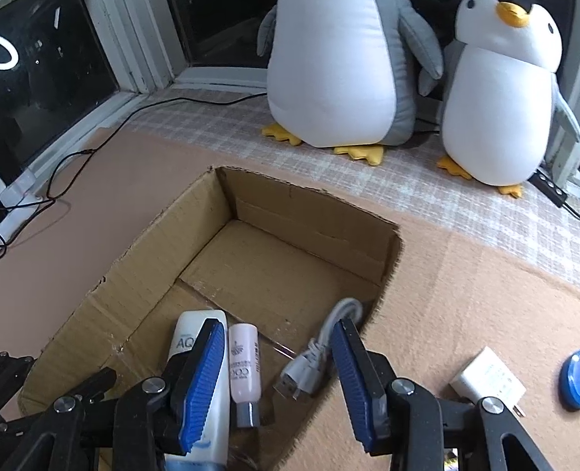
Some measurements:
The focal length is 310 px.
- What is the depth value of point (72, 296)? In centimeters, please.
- 26.0 centimeters
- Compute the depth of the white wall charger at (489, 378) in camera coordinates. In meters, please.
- 0.155 meters
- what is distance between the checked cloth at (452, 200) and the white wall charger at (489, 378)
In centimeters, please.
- 18.2 centimeters
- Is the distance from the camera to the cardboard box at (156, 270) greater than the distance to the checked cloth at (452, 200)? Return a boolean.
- false
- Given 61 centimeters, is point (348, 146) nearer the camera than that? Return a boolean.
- true
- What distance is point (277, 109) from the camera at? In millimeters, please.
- 339 millimeters
